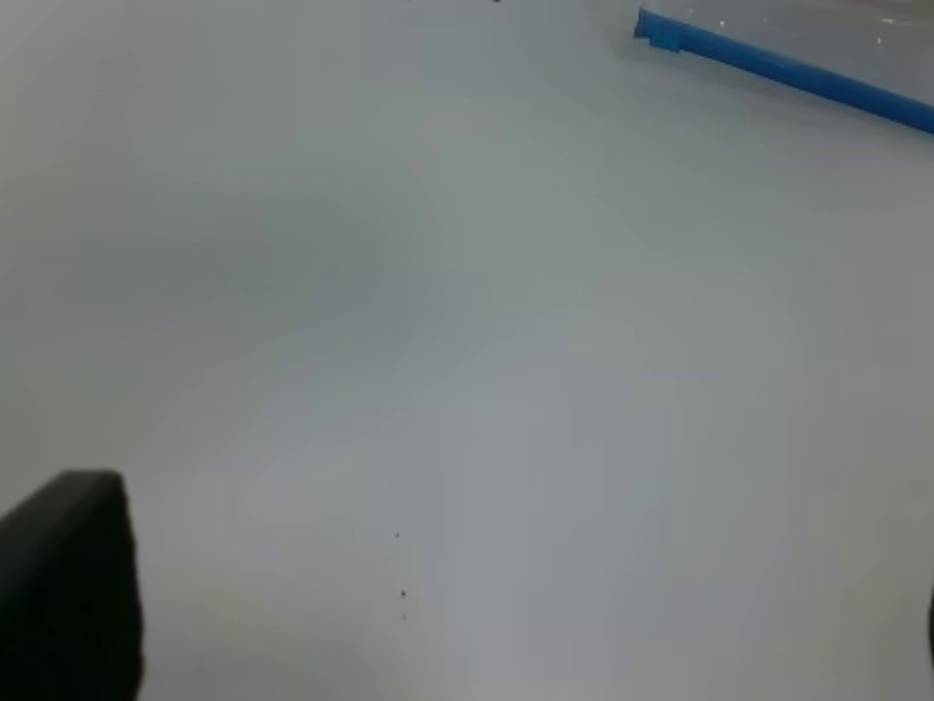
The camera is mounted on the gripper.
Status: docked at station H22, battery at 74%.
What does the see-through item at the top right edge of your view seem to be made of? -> Clear plastic
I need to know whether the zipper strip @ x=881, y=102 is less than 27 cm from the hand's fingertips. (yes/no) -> No
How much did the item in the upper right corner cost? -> I can't tell its price from what I see.
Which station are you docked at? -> I'm docked at station H22.
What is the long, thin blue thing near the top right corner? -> It looks like the slider closure along the edge of a clear zip bag.
